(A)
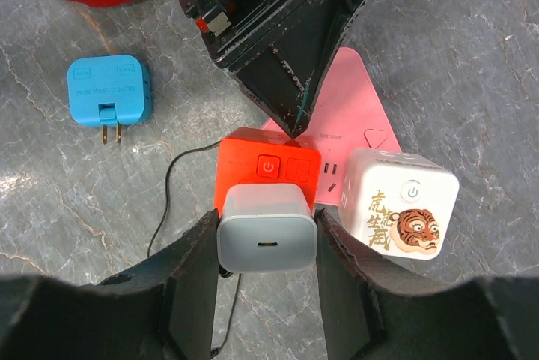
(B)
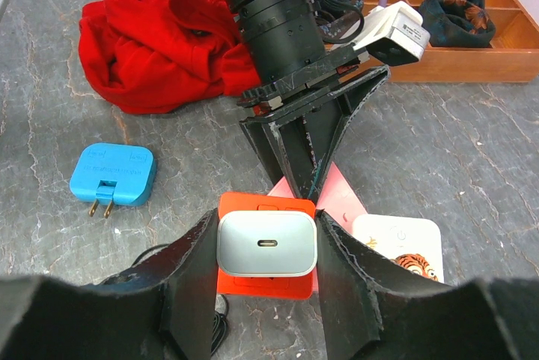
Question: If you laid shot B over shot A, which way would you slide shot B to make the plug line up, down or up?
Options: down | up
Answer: up

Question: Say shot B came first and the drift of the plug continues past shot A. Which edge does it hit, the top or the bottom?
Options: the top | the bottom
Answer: the top

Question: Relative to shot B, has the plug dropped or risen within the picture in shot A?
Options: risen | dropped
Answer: risen

